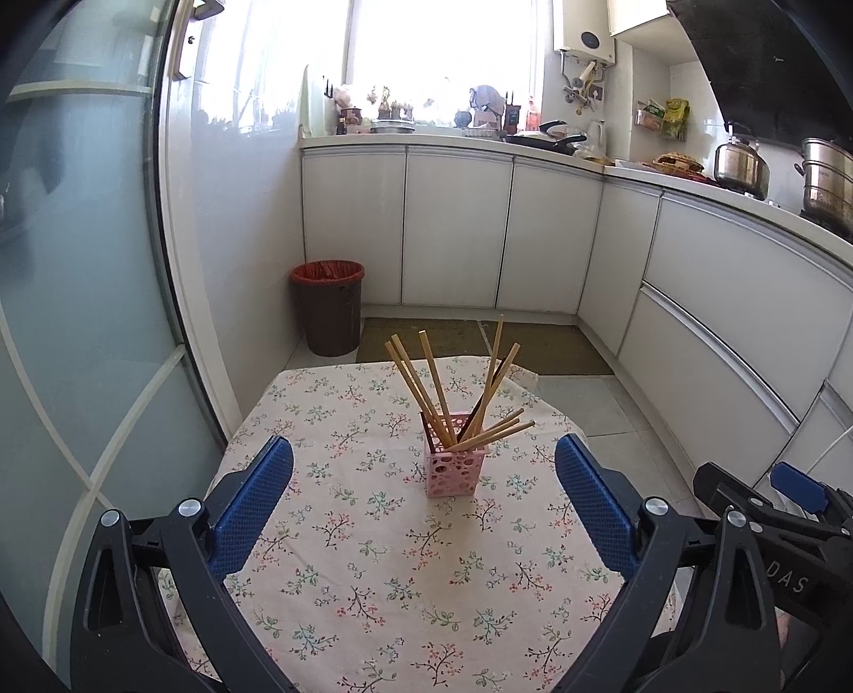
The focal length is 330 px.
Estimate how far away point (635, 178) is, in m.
0.861
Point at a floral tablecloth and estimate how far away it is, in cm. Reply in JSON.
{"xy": [372, 559], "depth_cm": 34.0}
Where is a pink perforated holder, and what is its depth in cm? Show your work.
Pixel: (456, 471)
Endpoints: (424, 456), (487, 453)
Apparent size = √((487 - 424)² + (456 - 453)²) = 63 px
Real size ≈ 7.6 cm
Depth = focal length · real size / apparent size = 330 · 7.6 / 63 = 39.8 cm
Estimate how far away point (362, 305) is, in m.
1.385
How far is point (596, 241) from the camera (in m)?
1.215
